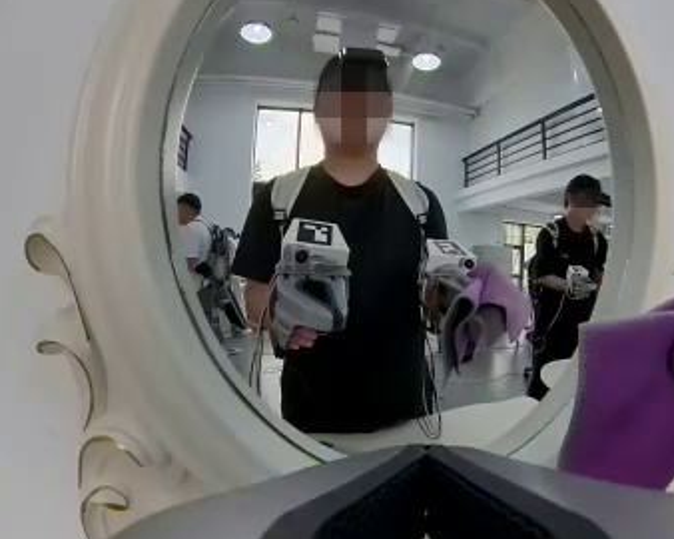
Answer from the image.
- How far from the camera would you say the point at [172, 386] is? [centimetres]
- approx. 16.5 centimetres
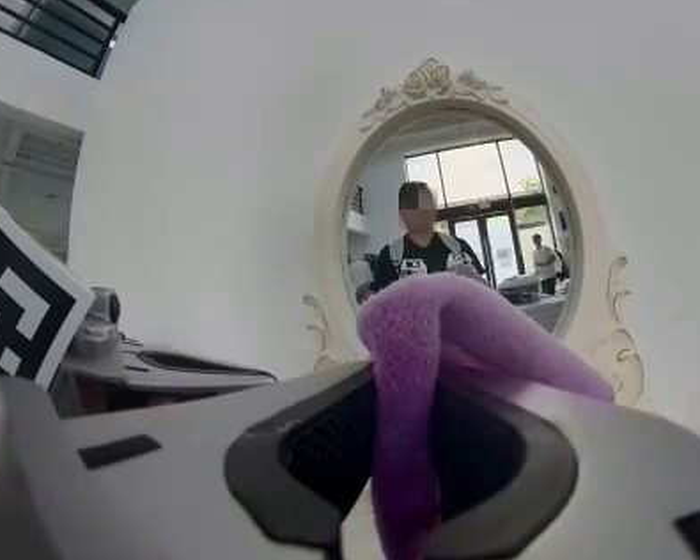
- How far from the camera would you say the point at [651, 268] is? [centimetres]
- approx. 28.6 centimetres
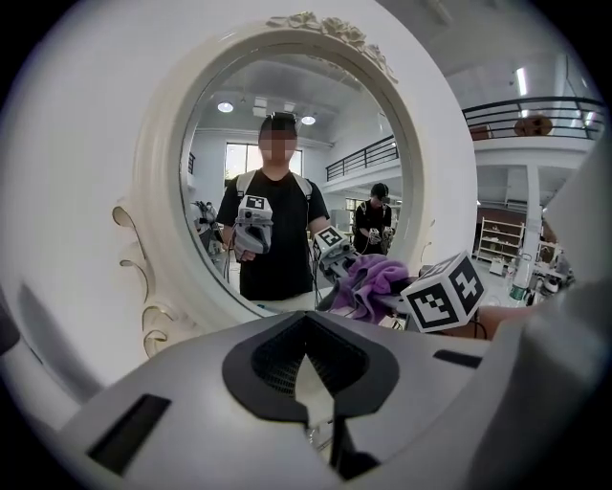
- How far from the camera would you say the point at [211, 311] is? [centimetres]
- approx. 15.0 centimetres
